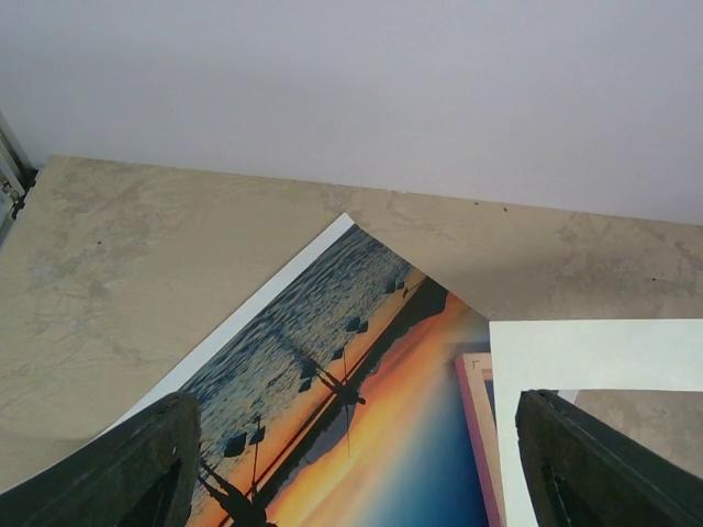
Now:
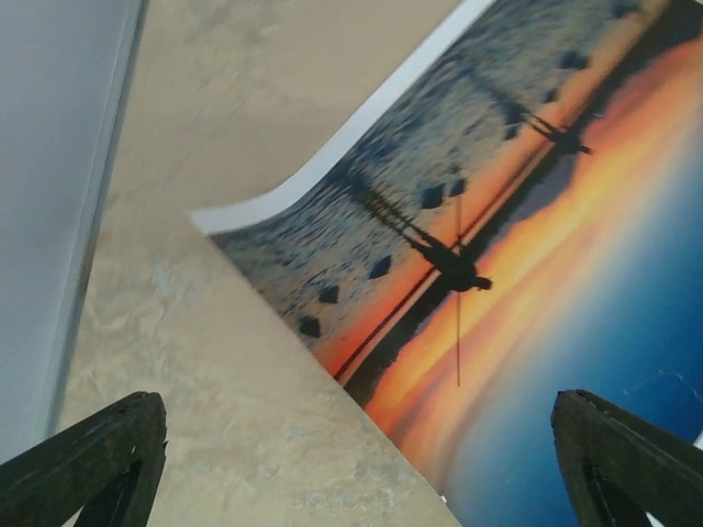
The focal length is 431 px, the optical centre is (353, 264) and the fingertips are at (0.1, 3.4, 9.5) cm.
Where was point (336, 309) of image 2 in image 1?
out of view
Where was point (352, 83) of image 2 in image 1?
[178, 338]
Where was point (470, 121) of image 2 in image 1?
[273, 375]
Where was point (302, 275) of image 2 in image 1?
out of view
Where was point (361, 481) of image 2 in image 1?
out of view
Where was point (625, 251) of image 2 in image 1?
[387, 491]
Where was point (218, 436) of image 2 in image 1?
out of view
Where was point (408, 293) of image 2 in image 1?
out of view
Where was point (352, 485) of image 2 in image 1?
out of view
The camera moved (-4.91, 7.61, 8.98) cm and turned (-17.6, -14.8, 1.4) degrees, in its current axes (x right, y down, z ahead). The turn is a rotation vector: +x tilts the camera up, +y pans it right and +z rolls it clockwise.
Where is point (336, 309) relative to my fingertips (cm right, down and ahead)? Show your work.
Same point in image 1: out of view, so can't triangulate
Estimated depth: about 26.1 cm
Right of the camera = (x - centre x) * depth / focal length = (336 - 353) * 26.1 / 431 = -1.0 cm
Down from the camera = (y - centre y) * depth / focal length = (309 - 264) * 26.1 / 431 = 2.7 cm
Offset = (right, down, depth) - fingertips = (-1.0, 2.7, 26.1) - (0.1, 3.4, 9.5) = (-1.1, -0.7, 16.6) cm
Would the fingertips close on that exact spot? no
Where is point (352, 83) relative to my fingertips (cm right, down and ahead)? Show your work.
Same point in image 1: (178, 338)
Lens distortion: small
Corrected for the turn = (178, 338) rotated by (17.6, 14.8, -1.4) degrees = (299, 206)
Shift in y = 206 - 83 = 123 px
Pixels from centre = 206 - 264 = -58 px
Depth = (focal length * move down - pixels from centre * move ahead) / shift = (431 * 7.61 - (-58) * 8.98) / 123 = (3279.91 - (-520.84)) / 123 = 3800.75 / 123 = 30.9 cm
Right of the camera = (x - centre x) * depth / focal length = (352 - 353) * 30.9 / 431 = -0.1 cm
Down from the camera = (y - centre y) * depth / focal length = (83 - 264) * 30.9 / 431 = -13.0 cm
Offset = (right, down, depth) - fingertips = (-0.1, -13.0, 30.9) - (0.1, 3.4, 9.5) = (-0.2, -16.4, 21.4) cm
Would the fingertips close on that exact spot? no
